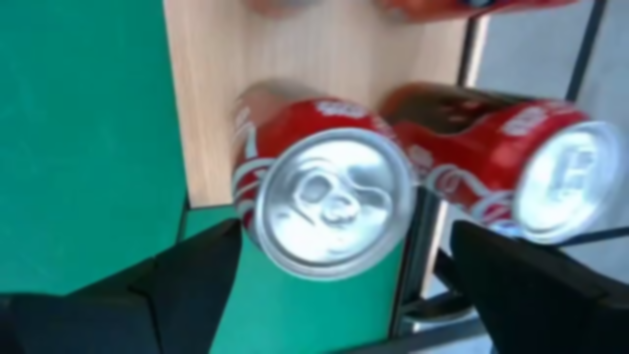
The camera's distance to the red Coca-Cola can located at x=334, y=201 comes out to 10 cm.
